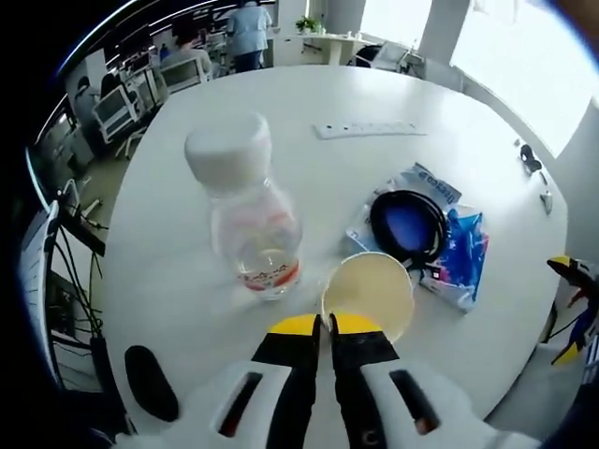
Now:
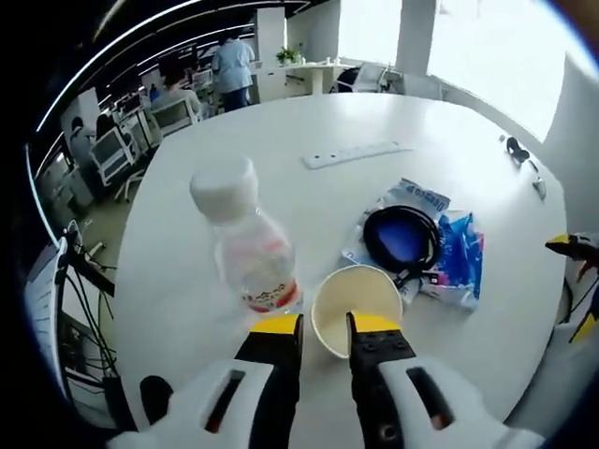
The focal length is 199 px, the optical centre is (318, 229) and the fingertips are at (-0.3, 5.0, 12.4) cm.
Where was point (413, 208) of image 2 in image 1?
[423, 195]
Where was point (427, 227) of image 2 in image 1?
[435, 218]
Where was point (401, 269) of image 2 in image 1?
[404, 258]
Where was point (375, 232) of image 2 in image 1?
[383, 215]
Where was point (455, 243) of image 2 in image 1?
[460, 239]
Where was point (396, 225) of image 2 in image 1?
[404, 211]
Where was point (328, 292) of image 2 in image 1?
[340, 278]
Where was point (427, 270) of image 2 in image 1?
[430, 263]
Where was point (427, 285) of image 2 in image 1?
[428, 279]
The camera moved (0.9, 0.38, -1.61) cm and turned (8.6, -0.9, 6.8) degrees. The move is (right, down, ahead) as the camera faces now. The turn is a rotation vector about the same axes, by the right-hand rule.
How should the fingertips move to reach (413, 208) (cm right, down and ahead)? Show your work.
Match in image 1: (423, 195)
Lens distortion: too large to triangulate
Estimated depth ~ 27.4 cm
Right of the camera ~ 14.2 cm
Down from the camera ~ -3.2 cm
Offset = (right, down, depth) - fingertips = (14.2, -3.2, 27.4) - (-0.3, 5.0, 12.4) = (14.5, -8.2, 15.0) cm
Between the fingers? no
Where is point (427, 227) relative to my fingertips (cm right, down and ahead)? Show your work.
Match in image 1: (435, 218)
Lens distortion: too large to triangulate
Estimated depth ~ 25.7 cm
Right of the camera ~ 15.7 cm
Down from the camera ~ -0.3 cm
Offset = (right, down, depth) - fingertips = (15.7, -0.3, 25.7) - (-0.3, 5.0, 12.4) = (16.0, -5.3, 13.3) cm
Between the fingers? no
